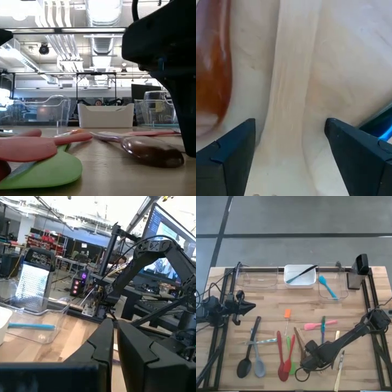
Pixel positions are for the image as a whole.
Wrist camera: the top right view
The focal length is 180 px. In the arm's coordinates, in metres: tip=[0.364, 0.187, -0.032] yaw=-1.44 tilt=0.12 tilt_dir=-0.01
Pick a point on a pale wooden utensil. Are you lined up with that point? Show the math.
Pale wooden utensil: at (291, 81)
Spot straight below the gripper: (296, 126)
Error right in the picture ≈ -0.004 m
Error up in the picture ≈ 0.029 m
Picture right, in the arm's axes = (cos(yaw), sin(yaw)) = (cos(-1.44), sin(-1.44)) = (0.130, -0.991)
Picture up, in the arm's axes = (-sin(yaw), cos(yaw)) = (0.991, 0.130)
Move = error right * picture right + error up * picture up = -0.004 * (0.130, -0.991) + 0.029 * (0.991, 0.130) = (0.028, 0.008) m
Goal = tip + move = (0.364, 0.187) + (0.028, 0.008) = (0.392, 0.195) m
Distance to move = sqrt(0.028^2 + 0.008^2) = 0.029 m
Lined up (within 0.02 m)? 0.029 >= 0.02, so no
